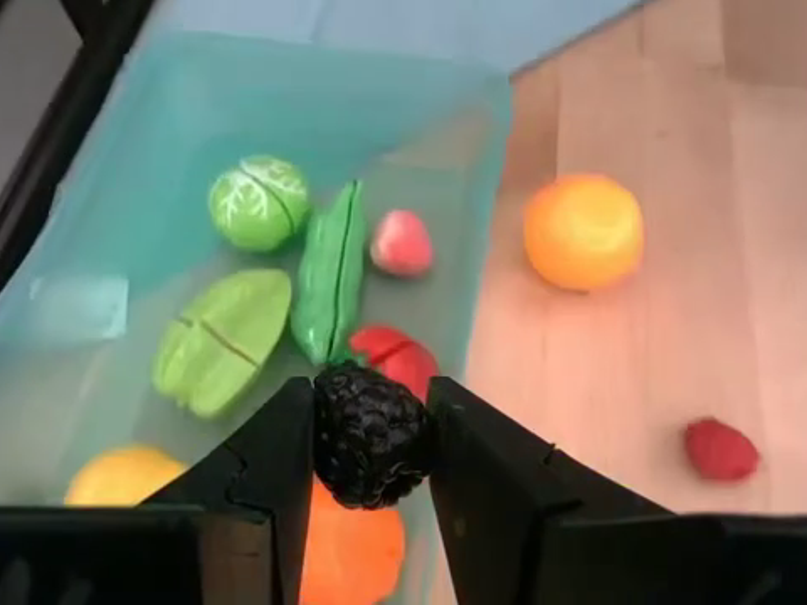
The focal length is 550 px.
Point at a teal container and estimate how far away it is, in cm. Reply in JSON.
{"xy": [387, 120], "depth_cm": 29.6}
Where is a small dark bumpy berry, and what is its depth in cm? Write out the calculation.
Pixel: (375, 434)
Endpoints: (375, 372), (375, 508)
Span in the image = 508 - 372 = 136 px
Physical span ~ 2.4 cm
Distance = focal length * physical span / span in the image = 550 * 2.4 / 136 = 9.7 cm
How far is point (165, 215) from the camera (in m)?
0.314
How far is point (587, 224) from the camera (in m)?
0.242
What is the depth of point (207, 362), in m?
0.232
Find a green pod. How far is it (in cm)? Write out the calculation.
Pixel: (330, 266)
Endpoints: (316, 364), (346, 185)
Span in the image = sqrt((346 - 316)**2 + (364 - 185)**2) = 181 px
Physical span ~ 9.2 cm
Distance = focal length * physical span / span in the image = 550 * 9.2 / 181 = 28.0 cm
